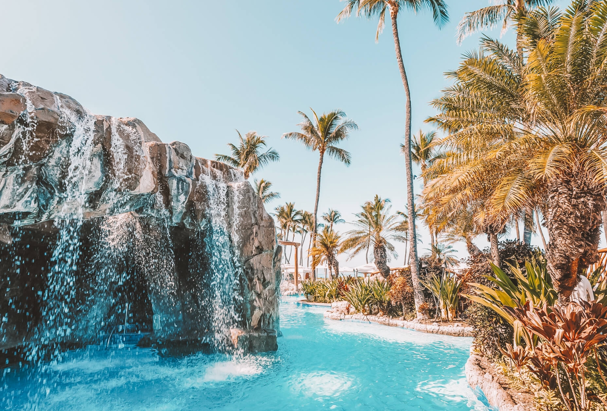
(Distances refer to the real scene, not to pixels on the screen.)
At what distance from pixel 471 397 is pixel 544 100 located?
20.3ft

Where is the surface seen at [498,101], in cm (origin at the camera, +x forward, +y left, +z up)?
(809, -515, 272)

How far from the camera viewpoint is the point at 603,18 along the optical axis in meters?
6.06

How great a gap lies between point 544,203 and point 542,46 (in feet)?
12.3

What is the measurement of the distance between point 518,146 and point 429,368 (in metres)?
5.71

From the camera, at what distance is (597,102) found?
645cm

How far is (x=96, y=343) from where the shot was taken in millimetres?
9594

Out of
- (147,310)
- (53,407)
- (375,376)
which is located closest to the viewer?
(53,407)

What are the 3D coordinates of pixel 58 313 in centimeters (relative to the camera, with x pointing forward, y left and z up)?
(867, 653, -288)

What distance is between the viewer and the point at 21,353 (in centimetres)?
758

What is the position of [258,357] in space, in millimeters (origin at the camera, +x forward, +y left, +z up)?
(8294, 1178, -3993)

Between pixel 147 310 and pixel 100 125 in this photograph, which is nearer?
pixel 100 125

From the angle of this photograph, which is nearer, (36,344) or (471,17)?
(36,344)

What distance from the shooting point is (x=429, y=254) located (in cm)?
2112

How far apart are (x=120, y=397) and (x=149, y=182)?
3.96 m

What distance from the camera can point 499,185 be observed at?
281 inches

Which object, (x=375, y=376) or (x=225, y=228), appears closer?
(x=375, y=376)

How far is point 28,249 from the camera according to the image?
24.5ft

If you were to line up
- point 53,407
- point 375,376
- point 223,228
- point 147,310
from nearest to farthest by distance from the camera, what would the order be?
1. point 53,407
2. point 375,376
3. point 223,228
4. point 147,310

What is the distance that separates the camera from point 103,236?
879 cm

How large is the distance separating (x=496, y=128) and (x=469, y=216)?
556 centimetres

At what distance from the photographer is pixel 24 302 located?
302 inches

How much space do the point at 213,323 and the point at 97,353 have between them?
3.24 meters
